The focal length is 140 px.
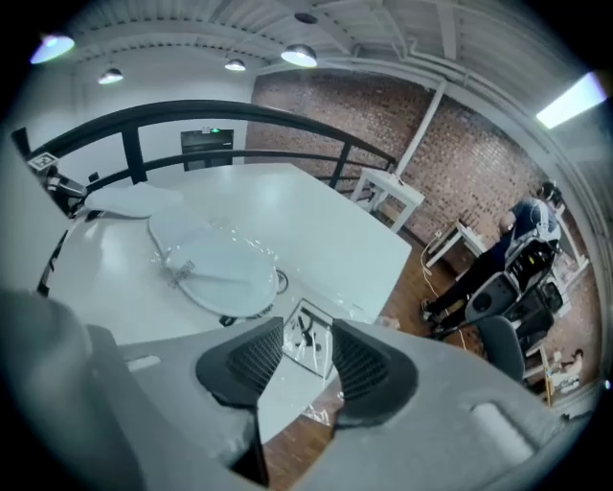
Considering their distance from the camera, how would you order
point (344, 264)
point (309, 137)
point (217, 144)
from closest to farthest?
point (344, 264), point (309, 137), point (217, 144)

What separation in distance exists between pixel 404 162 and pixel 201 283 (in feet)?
8.939

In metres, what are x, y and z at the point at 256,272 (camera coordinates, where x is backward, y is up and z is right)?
(-0.198, -0.037, -0.075)

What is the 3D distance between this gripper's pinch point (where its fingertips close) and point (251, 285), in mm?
103

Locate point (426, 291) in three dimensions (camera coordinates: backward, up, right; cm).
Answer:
(-144.4, -54.1, 145.1)

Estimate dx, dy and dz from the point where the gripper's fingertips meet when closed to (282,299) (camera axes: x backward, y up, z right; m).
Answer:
(-0.076, -0.016, -0.028)

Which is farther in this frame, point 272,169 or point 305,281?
point 272,169

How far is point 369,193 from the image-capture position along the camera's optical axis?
7.609ft

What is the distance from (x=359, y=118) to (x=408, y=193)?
7.107 ft

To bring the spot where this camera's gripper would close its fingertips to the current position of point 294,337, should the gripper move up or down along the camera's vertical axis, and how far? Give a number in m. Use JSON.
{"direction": "down", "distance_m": 0.051}

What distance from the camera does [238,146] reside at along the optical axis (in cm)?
431.5

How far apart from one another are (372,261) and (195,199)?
0.416 m

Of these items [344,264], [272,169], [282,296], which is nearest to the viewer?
[282,296]

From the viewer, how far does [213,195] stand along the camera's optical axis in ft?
0.994

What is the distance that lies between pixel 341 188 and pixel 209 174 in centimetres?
296.9

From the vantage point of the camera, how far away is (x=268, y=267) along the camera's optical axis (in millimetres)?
211

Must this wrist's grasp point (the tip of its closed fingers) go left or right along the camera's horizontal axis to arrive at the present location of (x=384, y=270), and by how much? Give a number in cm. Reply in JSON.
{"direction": "right", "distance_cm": 16.2}

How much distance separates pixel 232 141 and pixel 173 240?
19.277 feet

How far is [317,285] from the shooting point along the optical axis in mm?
213

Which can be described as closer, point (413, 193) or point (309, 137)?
point (413, 193)

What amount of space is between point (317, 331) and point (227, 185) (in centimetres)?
40.2

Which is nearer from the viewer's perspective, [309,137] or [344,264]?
[344,264]

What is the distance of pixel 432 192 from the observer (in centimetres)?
178.3

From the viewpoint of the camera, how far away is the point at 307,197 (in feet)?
1.348

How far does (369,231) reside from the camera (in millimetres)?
369

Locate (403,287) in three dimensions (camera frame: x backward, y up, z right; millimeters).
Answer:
(-1404, -446, 1055)

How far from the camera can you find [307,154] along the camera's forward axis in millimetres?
905
